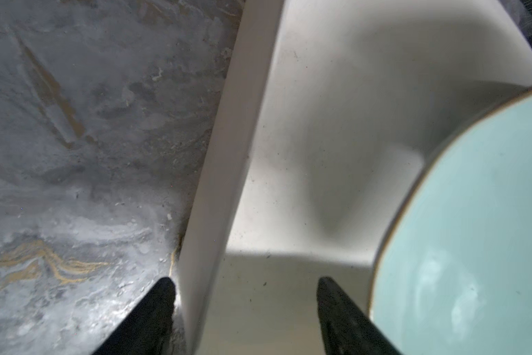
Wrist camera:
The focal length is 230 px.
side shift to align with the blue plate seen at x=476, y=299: right 12 cm
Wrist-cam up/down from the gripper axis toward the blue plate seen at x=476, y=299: down
